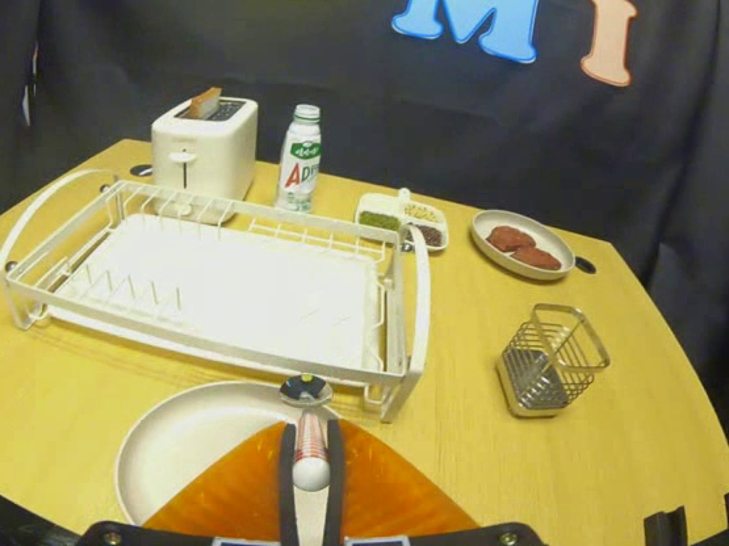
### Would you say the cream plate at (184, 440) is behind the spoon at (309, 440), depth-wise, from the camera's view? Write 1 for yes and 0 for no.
1

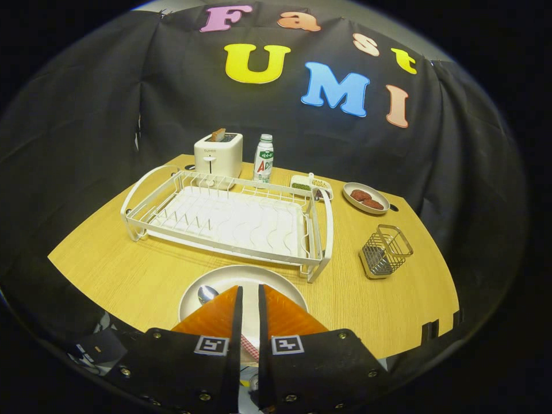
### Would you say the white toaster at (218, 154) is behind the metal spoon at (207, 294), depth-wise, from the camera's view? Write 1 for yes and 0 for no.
1

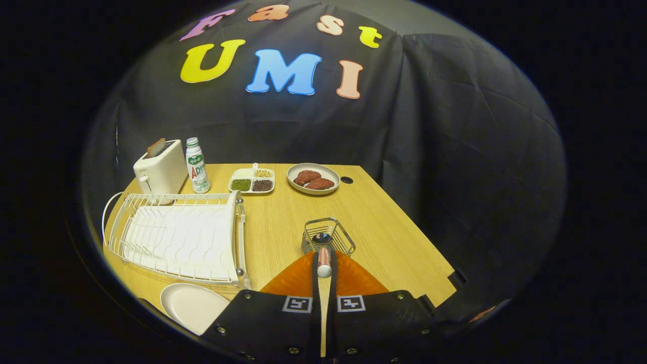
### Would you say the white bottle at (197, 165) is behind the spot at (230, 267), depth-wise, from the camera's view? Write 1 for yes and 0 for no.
1

